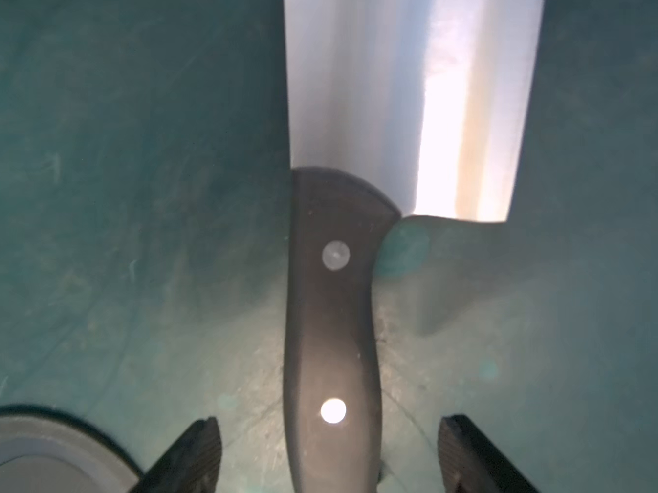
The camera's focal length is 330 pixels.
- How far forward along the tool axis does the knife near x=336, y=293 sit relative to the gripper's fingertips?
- Approx. 12 mm
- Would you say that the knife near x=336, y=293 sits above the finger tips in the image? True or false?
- True
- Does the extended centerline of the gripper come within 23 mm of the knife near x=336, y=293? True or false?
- False
